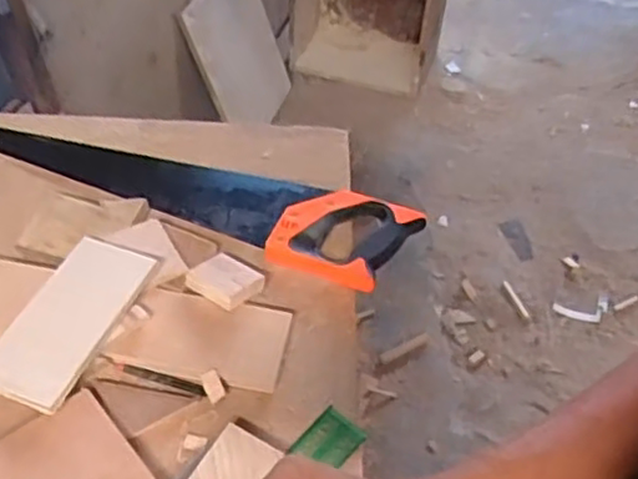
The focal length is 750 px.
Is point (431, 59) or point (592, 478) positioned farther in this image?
point (431, 59)

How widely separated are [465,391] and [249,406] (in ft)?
3.23

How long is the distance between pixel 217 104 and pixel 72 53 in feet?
1.56

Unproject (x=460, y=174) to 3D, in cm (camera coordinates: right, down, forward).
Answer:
(37.2, -17.2, 196.0)

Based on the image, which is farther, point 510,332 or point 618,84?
point 618,84

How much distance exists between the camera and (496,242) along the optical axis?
1858mm

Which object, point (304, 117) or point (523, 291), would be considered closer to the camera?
point (523, 291)

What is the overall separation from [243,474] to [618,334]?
128.8 cm

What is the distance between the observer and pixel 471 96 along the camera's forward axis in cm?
225.5

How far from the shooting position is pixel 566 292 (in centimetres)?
176.4

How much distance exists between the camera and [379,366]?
5.193ft

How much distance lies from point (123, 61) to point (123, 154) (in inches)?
28.93

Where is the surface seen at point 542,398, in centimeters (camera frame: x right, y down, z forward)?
(47.7, 33.9, 158.3)

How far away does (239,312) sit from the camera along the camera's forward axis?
730mm

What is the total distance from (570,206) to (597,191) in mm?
99

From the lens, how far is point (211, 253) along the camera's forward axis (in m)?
0.77

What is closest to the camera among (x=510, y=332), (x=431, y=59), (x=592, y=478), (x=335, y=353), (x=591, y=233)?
(x=592, y=478)

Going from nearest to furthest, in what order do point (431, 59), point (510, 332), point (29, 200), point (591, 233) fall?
point (29, 200) < point (510, 332) < point (591, 233) < point (431, 59)

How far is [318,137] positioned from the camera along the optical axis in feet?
3.02

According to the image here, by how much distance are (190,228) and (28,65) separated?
598 mm

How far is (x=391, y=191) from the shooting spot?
1.96m

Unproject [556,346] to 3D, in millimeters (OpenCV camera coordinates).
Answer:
(534, 240, 1670)

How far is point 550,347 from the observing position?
166.7 cm
